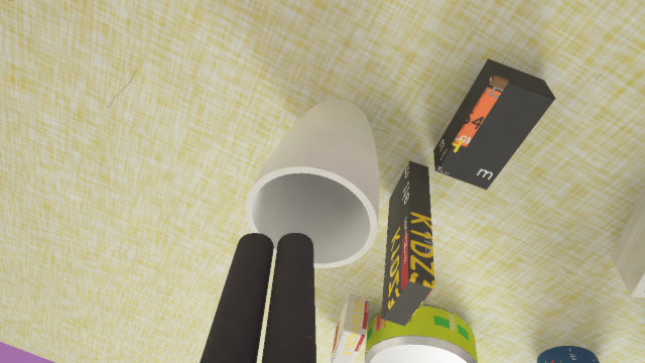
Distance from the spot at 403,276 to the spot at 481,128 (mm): 81 millimetres
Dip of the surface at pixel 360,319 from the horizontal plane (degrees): 90 deg
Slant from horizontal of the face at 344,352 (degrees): 0 deg
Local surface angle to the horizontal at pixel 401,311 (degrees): 0 deg
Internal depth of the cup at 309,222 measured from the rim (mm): 76 millimetres
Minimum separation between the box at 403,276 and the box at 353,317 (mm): 101 millimetres
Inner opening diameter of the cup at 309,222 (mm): 51 millimetres
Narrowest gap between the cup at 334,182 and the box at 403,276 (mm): 18 millimetres
